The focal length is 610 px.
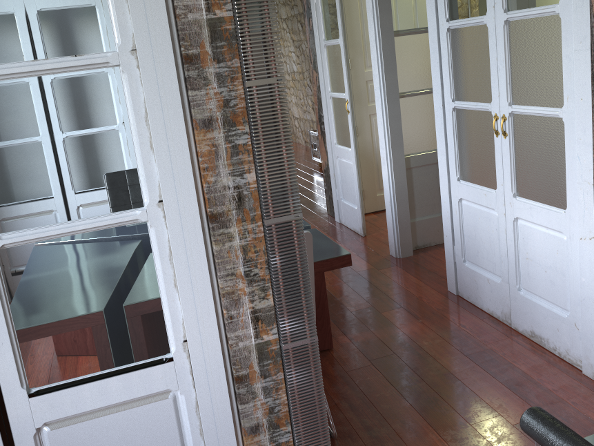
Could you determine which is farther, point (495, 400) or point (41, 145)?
point (495, 400)

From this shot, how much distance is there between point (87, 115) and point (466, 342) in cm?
231

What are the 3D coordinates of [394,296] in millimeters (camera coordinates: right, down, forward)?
(612, 457, 3849)

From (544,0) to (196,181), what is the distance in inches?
69.1

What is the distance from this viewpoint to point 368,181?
5.65 m

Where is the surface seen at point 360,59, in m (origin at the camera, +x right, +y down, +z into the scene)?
(0.57, -1.46, 5.36)

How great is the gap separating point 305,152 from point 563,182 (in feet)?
23.1

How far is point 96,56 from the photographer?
1.58m

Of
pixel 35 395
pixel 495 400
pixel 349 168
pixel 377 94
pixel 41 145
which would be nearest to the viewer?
pixel 41 145

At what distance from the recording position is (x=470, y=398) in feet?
8.90

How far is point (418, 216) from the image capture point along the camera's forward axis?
4.59m

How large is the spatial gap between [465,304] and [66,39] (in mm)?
2759

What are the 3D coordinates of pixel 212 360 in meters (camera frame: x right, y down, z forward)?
(-0.25, 0.41, 1.86)

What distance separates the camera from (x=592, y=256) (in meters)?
2.55

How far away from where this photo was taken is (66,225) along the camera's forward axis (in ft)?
5.45

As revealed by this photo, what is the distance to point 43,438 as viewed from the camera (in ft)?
5.86

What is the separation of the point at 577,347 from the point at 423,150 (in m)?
2.03

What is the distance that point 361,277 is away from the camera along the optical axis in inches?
166

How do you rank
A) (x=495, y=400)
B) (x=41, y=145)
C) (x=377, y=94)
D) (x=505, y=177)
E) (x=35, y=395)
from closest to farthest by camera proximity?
(x=41, y=145) → (x=35, y=395) → (x=495, y=400) → (x=505, y=177) → (x=377, y=94)

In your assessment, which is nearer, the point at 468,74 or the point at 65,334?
the point at 65,334

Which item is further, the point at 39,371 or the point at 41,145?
the point at 39,371

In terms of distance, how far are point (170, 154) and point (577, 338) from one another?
81.8 inches

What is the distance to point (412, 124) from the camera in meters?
4.40
